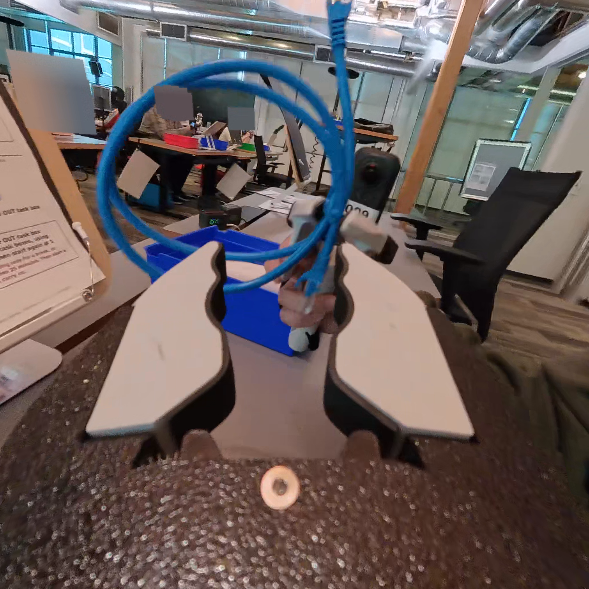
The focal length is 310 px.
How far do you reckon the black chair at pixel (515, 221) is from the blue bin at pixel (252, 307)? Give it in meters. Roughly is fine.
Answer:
1.12 m
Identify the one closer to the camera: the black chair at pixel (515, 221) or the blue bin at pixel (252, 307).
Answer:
the blue bin
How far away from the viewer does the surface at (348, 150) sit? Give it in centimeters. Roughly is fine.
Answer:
16 cm
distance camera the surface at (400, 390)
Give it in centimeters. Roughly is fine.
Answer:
7 cm
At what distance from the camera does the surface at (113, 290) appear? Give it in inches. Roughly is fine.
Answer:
22 in
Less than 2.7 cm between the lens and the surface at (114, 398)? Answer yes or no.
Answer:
no
